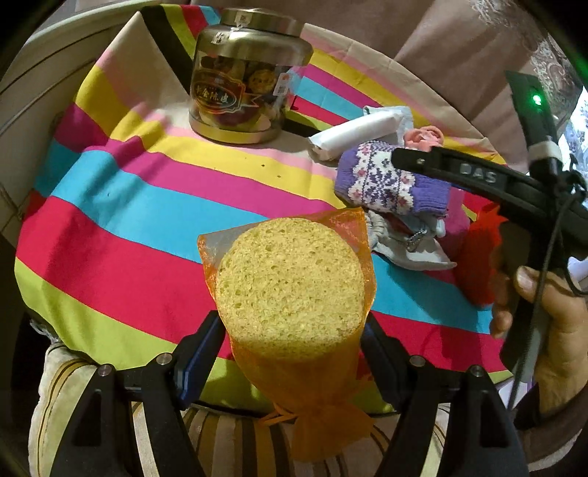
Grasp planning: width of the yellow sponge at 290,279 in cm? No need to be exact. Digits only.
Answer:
7
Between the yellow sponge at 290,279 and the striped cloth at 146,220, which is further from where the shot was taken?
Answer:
striped cloth
